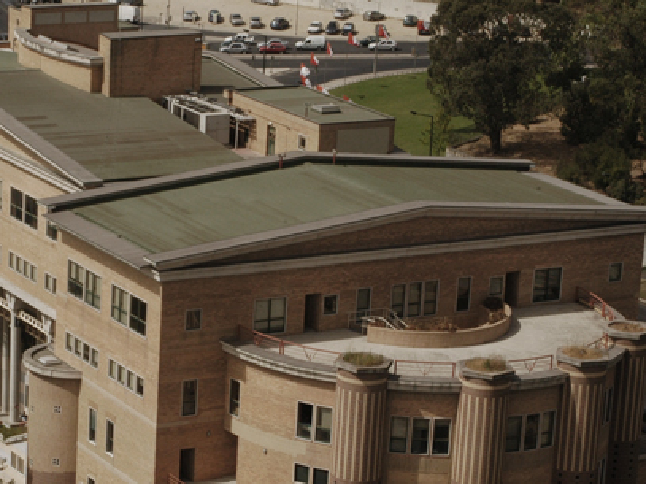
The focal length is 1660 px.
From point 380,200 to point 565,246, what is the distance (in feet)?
31.6

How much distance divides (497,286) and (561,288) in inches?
151

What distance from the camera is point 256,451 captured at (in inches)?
2800

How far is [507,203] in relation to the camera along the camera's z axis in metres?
77.4

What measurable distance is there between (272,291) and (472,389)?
993 centimetres

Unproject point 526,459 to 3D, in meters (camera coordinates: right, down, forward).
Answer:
(8.52, 9.15, 70.94)

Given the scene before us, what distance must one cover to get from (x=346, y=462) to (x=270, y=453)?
394cm

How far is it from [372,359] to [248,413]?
22.5 feet

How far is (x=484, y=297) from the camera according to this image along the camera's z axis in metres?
78.3

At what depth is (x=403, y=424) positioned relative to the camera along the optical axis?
68814 millimetres

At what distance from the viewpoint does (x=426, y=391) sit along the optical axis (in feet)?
223

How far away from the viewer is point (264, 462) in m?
71.0

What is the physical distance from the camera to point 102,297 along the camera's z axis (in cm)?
7320

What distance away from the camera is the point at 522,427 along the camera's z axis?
2765 inches

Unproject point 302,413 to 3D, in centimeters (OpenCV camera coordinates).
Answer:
(-86, 716, 6960)

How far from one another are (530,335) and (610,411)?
483 centimetres

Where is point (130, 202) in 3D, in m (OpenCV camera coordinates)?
(-8.88, -1.84, 76.66)

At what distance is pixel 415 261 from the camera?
247ft
